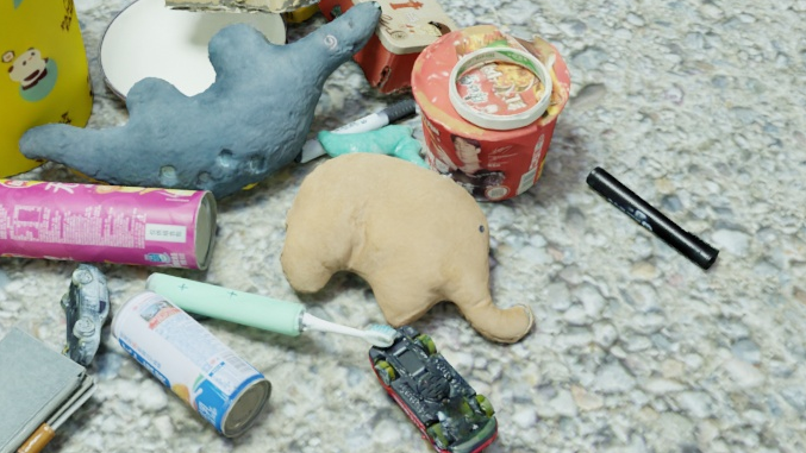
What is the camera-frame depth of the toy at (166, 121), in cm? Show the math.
Edges: (67, 167), (379, 4)
Physical span parallel to the image plane ≈ 32.0 cm
Span in pixels = √((379 - 67)² + (167 - 4)²) = 352 px
Focal length ≈ 1090 px
Distance from the camera = focal length × physical span / span in pixels = 1090 × 32.0 / 352 = 99.1 cm
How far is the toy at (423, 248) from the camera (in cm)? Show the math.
Edges: (286, 225), (532, 312)
Physical span parallel to the image plane ≈ 21.9 cm
Span in pixels = √((532 - 286)² + (312 - 225)²) = 261 px
Distance from the camera = focal length × physical span / span in pixels = 1090 × 21.9 / 261 = 91.5 cm
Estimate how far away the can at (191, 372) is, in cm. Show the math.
Edges: (124, 303), (257, 416)
Physical span parallel to the image plane ≈ 13.8 cm
Span in pixels = √((257 - 124)² + (416 - 303)²) = 175 px
Distance from the camera = focal length × physical span / span in pixels = 1090 × 13.8 / 175 = 86.0 cm
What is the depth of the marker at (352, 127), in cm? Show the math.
Edges: (300, 155), (415, 104)
Physical span parallel to the image plane ≈ 12.0 cm
Span in pixels = √((415 - 300)² + (155 - 104)²) = 126 px
Distance from the camera = focal length × physical span / span in pixels = 1090 × 12.0 / 126 = 103.8 cm
